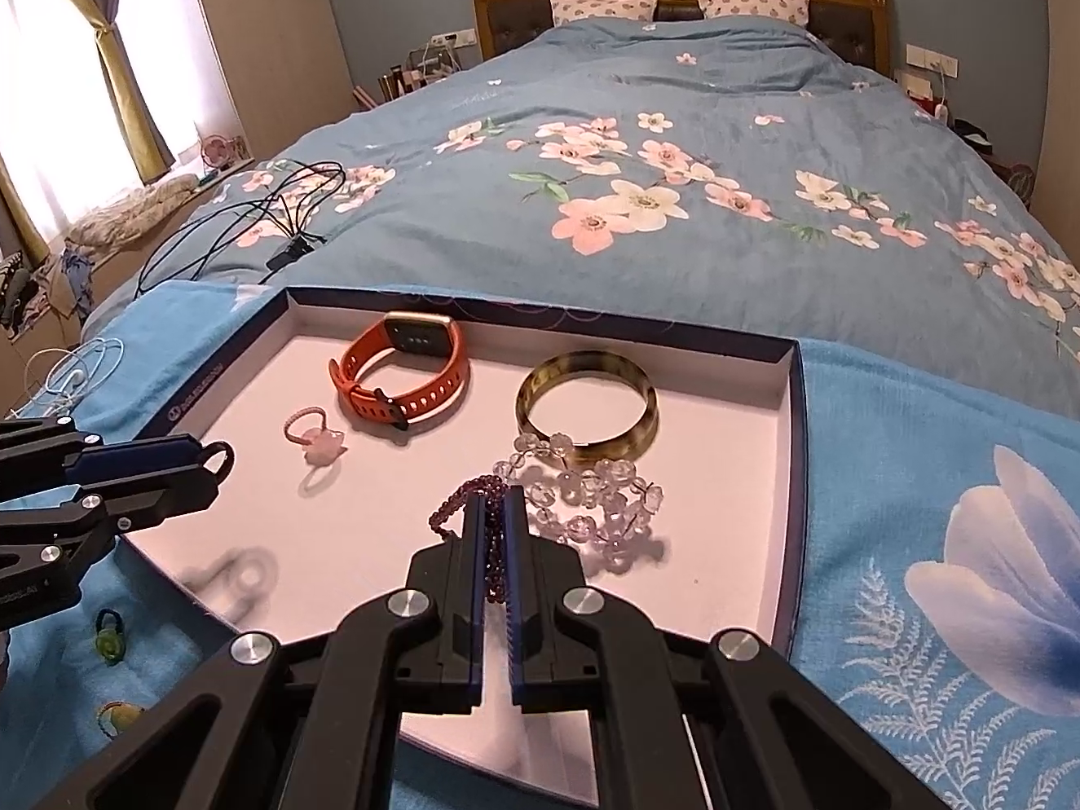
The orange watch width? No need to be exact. Roughly 7 centimeters.
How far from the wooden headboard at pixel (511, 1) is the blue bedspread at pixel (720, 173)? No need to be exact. Roughly 181 centimeters.
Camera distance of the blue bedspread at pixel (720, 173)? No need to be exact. Roughly 60 centimeters.
